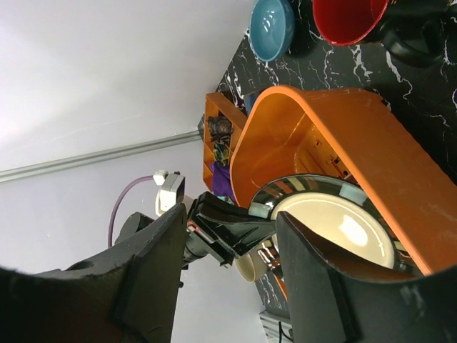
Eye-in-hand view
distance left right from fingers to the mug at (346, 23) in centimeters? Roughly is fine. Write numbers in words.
Fifteen centimetres to the right

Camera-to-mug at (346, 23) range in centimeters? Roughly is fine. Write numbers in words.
Thirty-five centimetres

